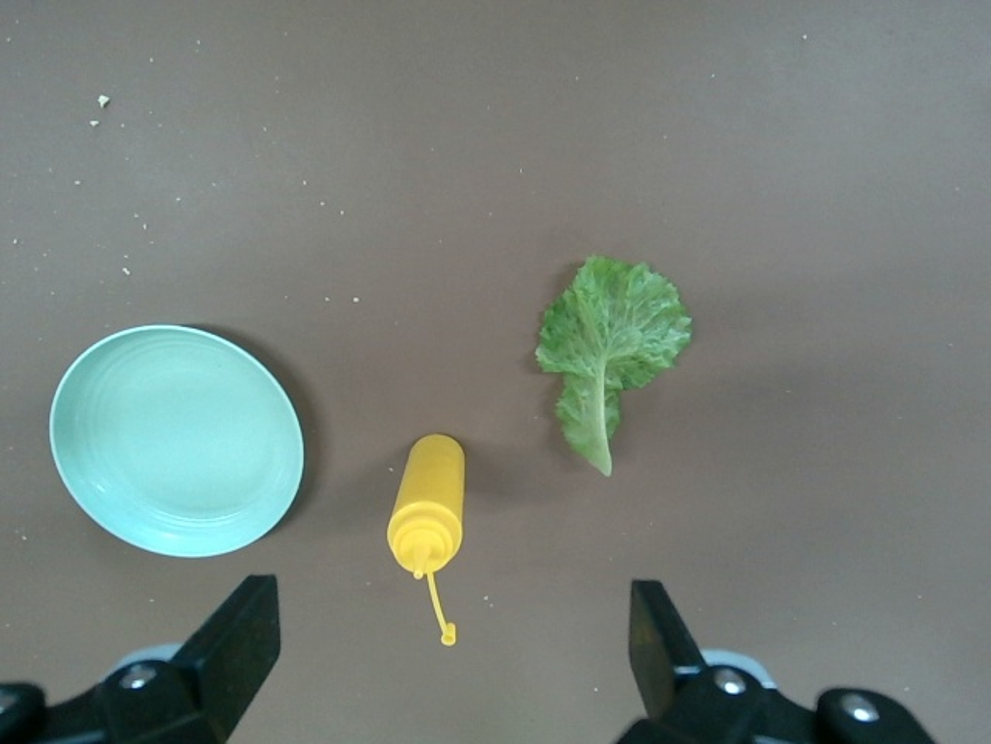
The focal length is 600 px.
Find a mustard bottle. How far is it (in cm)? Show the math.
Pixel: (425, 526)
Opposite edges: (387, 537), (460, 540)
Span in pixels = √((460 − 387)² + (540 − 537)²) = 73 px
Actual span ≈ 4.5 cm
Depth = focal length × actual span / span in pixels = 600 × 4.5 / 73 = 37.0 cm
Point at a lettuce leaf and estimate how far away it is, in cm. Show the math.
Pixel: (617, 326)
Opposite edges: (561, 421), (649, 272)
Span in pixels = √((649 − 561)² + (421 − 272)²) = 173 px
Actual span ≈ 13.9 cm
Depth = focal length × actual span / span in pixels = 600 × 13.9 / 173 = 48.2 cm
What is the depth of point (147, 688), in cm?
10.2
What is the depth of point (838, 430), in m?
0.522
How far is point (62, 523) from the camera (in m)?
0.516
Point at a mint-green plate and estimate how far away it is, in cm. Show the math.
Pixel: (177, 437)
Opposite edges: (51, 440), (301, 440)
Span in pixels = 301 − 51 = 250 px
Actual span ≈ 19.5 cm
Depth = focal length × actual span / span in pixels = 600 × 19.5 / 250 = 46.8 cm
